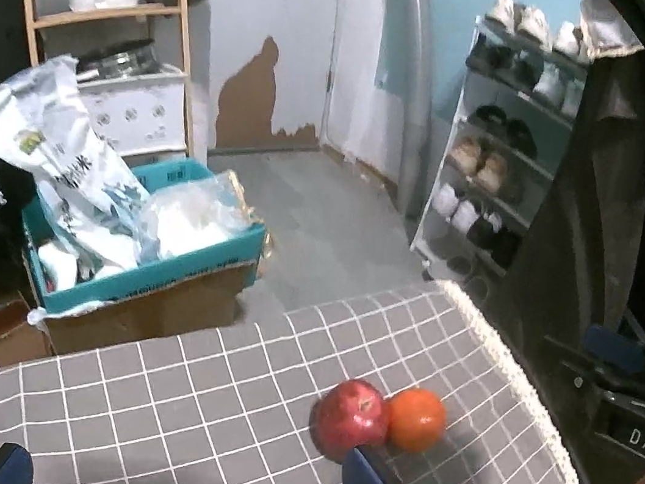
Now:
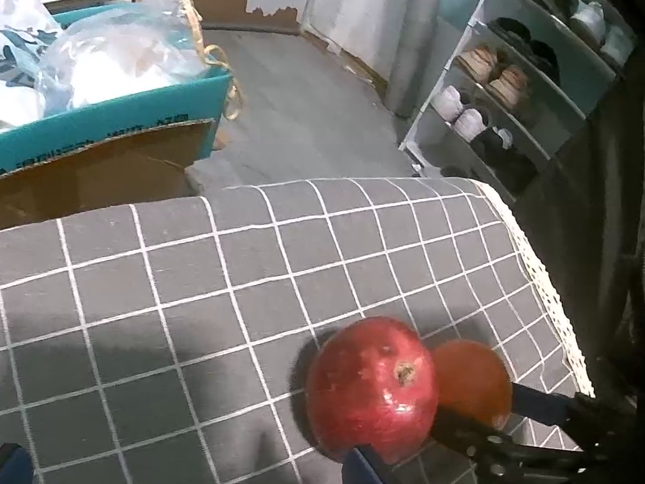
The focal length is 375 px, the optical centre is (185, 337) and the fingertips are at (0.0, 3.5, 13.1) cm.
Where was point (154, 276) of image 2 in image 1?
[230, 367]
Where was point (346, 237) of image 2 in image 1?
[339, 338]
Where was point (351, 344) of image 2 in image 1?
[335, 392]
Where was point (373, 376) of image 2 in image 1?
[347, 408]
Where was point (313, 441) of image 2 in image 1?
[322, 452]
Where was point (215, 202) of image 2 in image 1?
[261, 325]
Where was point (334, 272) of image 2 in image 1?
[332, 360]
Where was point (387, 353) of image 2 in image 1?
[353, 395]
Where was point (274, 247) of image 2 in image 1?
[295, 348]
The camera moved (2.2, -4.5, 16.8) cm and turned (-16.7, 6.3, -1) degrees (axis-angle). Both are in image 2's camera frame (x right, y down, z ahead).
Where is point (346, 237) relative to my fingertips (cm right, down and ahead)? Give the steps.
Match in image 1: (339, 338)
Lens distortion: large, but it mostly cancels out here
With the camera's turn undone = (339, 338) rotated by (16.7, -6.3, 1) degrees = (299, 230)
Parallax in x = 299 − 346 = -47 px
Pixels from centre = 299 − 185 = 114 px
Depth = (focal length × move right − pixels from centre × move ahead) ÷ parallax = (375 × 2.2 − 114 × 16.8) ÷ (-47) = (825 − 1915.2) ÷ (-47) = -1090.2 ÷ (-47) = 23.2 cm
Right of the camera ≈ 11.0 cm
Down from the camera ≈ -6.8 cm
Offset = (right, down, depth) − fingertips = (11.0, -6.8, 23.2) − (0.0, 3.5, 13.1) = (11.0, -10.3, 10.1) cm
Is that point where the fingertips would close? no
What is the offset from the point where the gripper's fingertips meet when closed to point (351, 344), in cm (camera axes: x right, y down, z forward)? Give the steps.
Match in image 1: (335, 392)
Lens distortion: too large to triangulate
Estimated depth ≈ 16.0 cm
Right of the camera ≈ 7.6 cm
Down from the camera ≈ 0.3 cm
Offset = (right, down, depth) − fingertips = (7.6, 0.3, 16.0) − (0.0, 3.5, 13.1) = (7.6, -3.2, 2.9) cm
Is that point where the fingertips would close? no
